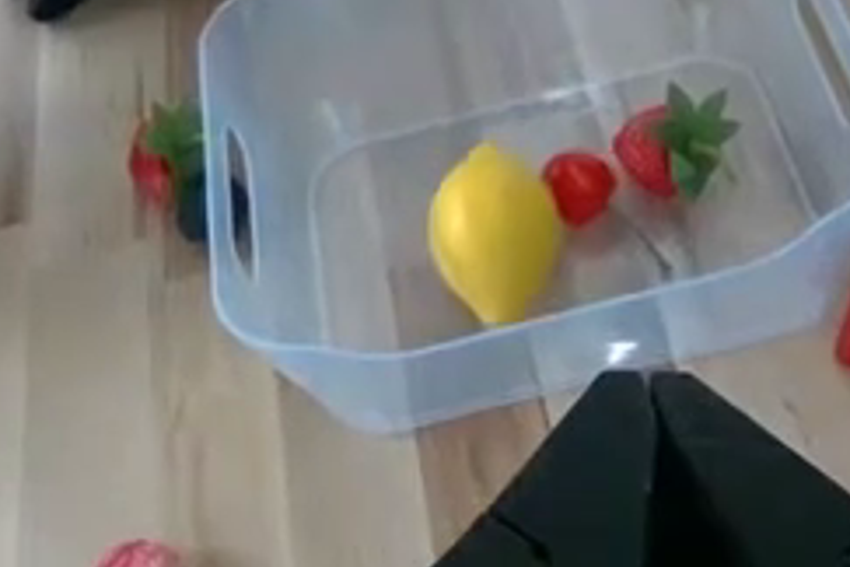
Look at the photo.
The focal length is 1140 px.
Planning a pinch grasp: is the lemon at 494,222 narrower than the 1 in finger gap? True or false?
false
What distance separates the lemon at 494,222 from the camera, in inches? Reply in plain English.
Roughly 13.7 in.
